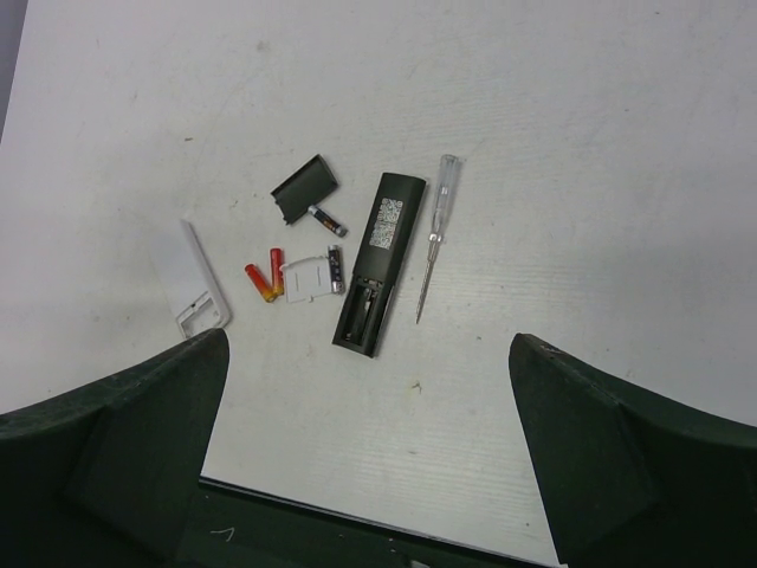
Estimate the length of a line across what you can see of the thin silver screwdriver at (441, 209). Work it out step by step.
Physical size: about 12.2 cm
Endpoints: (424, 304), (452, 155)
Apparent size = sqrt((452 - 424)^2 + (304 - 155)^2) = 152 px
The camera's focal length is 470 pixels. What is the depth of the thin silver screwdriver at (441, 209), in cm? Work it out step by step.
Distance from the camera = focal length * physical size / apparent size = 470 * 12.2 / 152 = 37.7 cm
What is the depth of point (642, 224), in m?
0.313
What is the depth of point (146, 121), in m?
0.549
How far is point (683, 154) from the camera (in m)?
0.309
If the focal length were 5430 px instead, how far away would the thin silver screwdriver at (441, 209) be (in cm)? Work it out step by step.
Distance from the camera = focal length * physical size / apparent size = 5430 * 12.2 / 152 = 435.8 cm
